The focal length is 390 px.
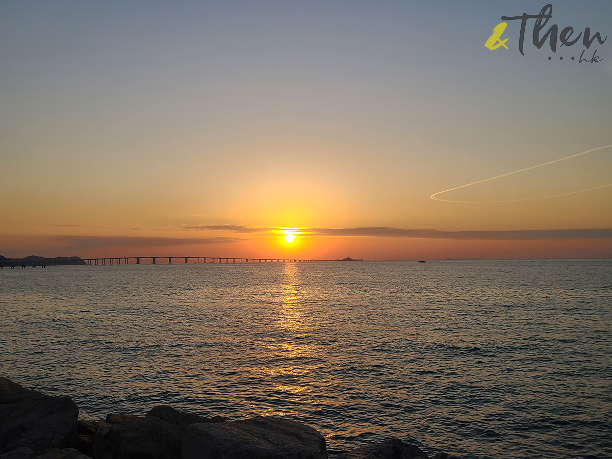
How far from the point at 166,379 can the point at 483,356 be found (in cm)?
2720

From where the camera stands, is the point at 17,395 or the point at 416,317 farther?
the point at 416,317

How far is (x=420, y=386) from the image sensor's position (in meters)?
27.1

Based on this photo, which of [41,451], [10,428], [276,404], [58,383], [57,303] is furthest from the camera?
[57,303]

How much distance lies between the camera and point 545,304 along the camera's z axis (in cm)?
7375

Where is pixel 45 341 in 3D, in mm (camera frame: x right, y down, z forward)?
(-28081, 12074, 42219)

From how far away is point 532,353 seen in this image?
36.3 meters

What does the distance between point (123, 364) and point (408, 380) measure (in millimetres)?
23511

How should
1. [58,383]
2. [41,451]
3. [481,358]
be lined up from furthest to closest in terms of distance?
[481,358], [58,383], [41,451]

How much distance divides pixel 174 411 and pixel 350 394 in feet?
40.4

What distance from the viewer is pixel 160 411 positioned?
1700 cm

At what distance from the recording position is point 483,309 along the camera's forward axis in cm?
6781

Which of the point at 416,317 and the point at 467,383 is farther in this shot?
the point at 416,317

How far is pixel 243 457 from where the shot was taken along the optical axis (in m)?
12.7

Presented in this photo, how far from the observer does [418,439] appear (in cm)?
1953

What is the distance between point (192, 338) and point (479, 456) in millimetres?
33711

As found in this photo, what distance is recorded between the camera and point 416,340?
139 ft

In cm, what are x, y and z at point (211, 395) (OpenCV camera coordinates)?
(-620, 1088, 2566)

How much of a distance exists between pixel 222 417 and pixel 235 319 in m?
42.0

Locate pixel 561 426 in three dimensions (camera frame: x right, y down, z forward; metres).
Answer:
(13.66, 10.50, 20.91)

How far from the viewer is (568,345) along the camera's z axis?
39594 millimetres

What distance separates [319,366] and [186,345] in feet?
51.3

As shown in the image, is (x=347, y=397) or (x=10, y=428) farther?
(x=347, y=397)
